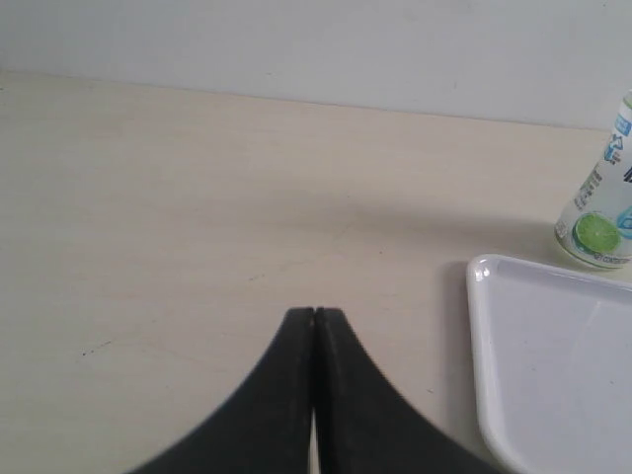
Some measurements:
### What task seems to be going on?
Possibly moving items to or from a container

### Looking at this photo, what's the depth of the bottle located at (599, 211) (centimeters)?
40.6

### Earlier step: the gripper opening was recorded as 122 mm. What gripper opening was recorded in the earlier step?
122 mm

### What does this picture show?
A pale wooden table seen from a gripper's camera, with a light grey tray and part of a white, green and blue cylindrical container at the right, and a dark pointed gripper part at the bottom.

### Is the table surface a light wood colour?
Yes, the table is a light wood colour.

### which is deeper the tray located at (554, 364) or point (75, 226)
point (75, 226)

